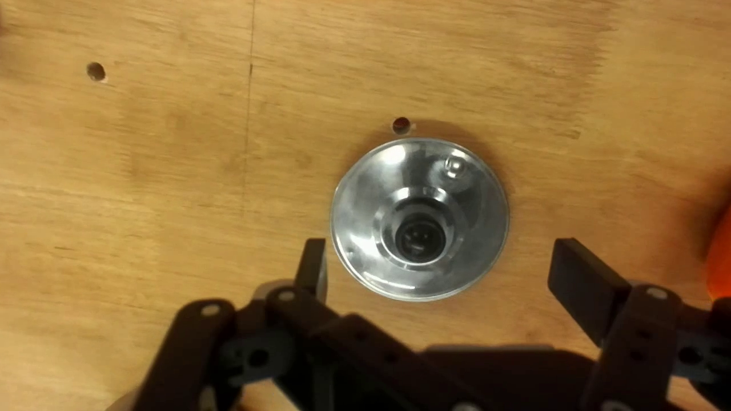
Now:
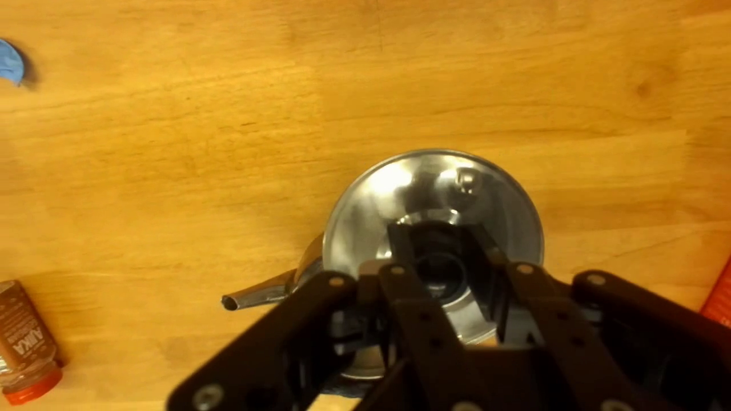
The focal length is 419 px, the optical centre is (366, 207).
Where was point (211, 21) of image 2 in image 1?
[30, 124]
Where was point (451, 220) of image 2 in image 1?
moved
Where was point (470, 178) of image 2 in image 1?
moved
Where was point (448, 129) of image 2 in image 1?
hidden
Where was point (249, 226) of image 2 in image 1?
[52, 355]
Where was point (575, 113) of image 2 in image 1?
[453, 339]
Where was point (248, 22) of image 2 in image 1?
[79, 138]
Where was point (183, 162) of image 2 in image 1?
out of view
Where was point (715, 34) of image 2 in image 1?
hidden
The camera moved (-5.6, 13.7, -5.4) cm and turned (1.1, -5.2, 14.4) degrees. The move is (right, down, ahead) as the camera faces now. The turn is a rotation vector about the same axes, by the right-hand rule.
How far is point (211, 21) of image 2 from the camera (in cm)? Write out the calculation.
Match in image 1: (30, 124)
Lens distortion: small
Corrected for the turn = (30, 124) rotated by (-1.1, 5.2, -14.4) degrees = (80, 213)
Parallax in y = 213 − 21 = 192 px
Pixels from centre = 213 − 207 = 6 px
Depth = (focal length × move down − pixels from centre × move ahead) ÷ parallax = (419 × 13.7 − 6 × (-5.4)) ÷ 192 = (5740.3 − (-32.4)) ÷ 192 = 5772.7 ÷ 192 = 30.1 cm
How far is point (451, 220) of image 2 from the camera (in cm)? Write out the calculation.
Match in image 1: it moved, so can't triangulate
Depth by eye ≈ 18.2 cm
